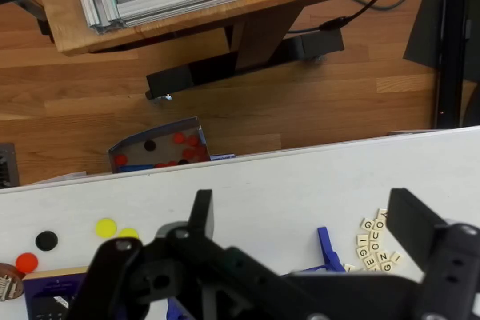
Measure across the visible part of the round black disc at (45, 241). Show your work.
Physical span ≈ 3.6 cm
Edges: (36, 246), (56, 236)
Apparent span = √((56 - 36)² + (246 - 236)²) = 22 px
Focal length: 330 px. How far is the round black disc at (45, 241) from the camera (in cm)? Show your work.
Depth = focal length · physical span / apparent span = 330 · 3.6 / 22 = 54.0 cm
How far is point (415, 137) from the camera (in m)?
0.554
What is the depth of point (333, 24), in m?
1.057
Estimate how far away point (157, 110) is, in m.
1.144
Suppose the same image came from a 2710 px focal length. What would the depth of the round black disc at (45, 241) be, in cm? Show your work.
Depth = focal length · physical span / apparent span = 2710 · 3.6 / 22 = 443.5 cm
